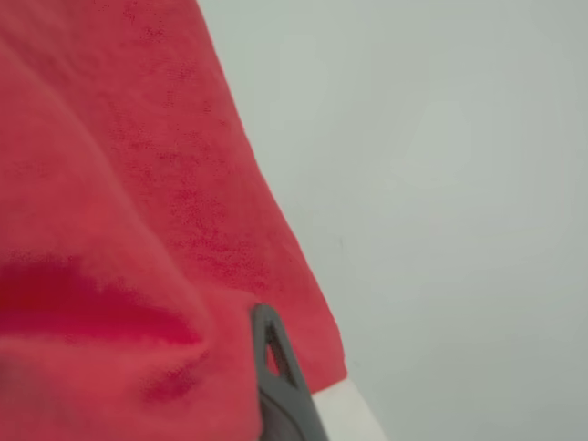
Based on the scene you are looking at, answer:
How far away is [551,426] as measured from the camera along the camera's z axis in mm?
565

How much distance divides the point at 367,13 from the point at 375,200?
9.04 inches

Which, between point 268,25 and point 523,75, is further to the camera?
point 268,25

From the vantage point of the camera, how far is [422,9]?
0.563 m

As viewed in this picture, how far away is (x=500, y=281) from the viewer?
569 mm

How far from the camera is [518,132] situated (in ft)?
1.756

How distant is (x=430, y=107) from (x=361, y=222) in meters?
0.169

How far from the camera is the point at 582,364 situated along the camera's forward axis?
0.537 meters

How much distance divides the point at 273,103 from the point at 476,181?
300 mm

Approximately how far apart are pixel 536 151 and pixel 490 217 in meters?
0.086

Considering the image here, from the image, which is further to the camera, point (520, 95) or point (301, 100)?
point (301, 100)

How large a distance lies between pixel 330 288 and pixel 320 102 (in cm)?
26.9

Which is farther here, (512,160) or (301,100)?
(301,100)

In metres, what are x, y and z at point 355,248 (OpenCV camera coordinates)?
(0.089, 0.041, 0.658)

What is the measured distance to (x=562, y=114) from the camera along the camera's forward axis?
0.512 m

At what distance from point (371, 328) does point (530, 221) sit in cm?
25.7

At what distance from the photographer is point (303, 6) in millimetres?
633

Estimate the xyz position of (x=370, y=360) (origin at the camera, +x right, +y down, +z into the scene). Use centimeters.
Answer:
(11.9, 21.7, 68.0)

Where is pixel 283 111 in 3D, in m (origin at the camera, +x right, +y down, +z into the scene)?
(-0.017, -0.155, 0.676)

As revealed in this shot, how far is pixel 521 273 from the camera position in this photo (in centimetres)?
55.6

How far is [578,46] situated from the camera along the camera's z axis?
19.56 inches
